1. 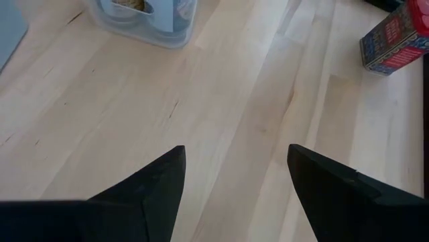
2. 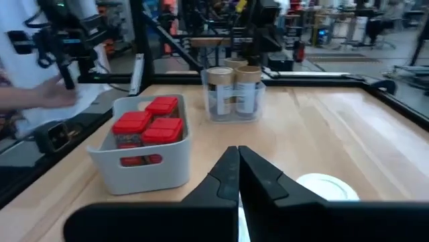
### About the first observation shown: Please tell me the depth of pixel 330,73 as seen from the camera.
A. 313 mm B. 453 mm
A. 313 mm

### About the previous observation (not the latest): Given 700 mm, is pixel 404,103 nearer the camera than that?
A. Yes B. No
A. Yes

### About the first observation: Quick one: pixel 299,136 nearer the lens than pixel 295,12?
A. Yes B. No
A. Yes

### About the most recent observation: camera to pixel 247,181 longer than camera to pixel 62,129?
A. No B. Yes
A. No

